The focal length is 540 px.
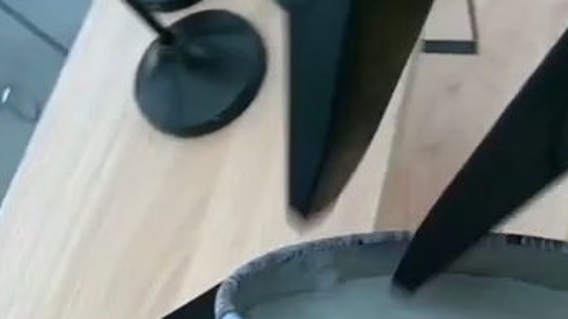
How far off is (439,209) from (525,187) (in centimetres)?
1.6

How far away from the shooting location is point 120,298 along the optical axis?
0.779 ft

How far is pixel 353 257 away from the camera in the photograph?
106 millimetres

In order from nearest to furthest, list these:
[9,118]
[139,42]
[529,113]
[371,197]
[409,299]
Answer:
[529,113] → [409,299] → [371,197] → [139,42] → [9,118]

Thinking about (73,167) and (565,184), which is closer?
(73,167)

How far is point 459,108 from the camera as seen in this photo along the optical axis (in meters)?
0.370

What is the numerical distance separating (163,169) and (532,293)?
19.4 cm

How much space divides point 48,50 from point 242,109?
1.932m

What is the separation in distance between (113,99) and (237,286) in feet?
0.717

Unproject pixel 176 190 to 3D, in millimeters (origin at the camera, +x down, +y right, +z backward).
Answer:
(14, -47, -250)

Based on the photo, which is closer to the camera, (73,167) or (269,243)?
(269,243)

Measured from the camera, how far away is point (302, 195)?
10.2 centimetres

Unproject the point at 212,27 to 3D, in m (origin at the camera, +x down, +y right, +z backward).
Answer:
(-0.062, -0.032, -0.264)

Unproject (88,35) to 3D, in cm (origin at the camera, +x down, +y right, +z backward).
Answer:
(-6.8, -10.6, -31.7)

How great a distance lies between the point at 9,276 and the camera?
26.7cm

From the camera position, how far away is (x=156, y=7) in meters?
0.301

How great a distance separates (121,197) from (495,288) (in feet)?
0.653

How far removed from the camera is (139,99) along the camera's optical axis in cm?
27.1

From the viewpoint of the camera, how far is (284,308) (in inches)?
3.71

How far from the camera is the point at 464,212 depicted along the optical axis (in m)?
0.084

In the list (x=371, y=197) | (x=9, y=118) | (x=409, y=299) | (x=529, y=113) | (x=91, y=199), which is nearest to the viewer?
(x=529, y=113)

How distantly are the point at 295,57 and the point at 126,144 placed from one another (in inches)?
7.88

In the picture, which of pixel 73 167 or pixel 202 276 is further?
pixel 73 167
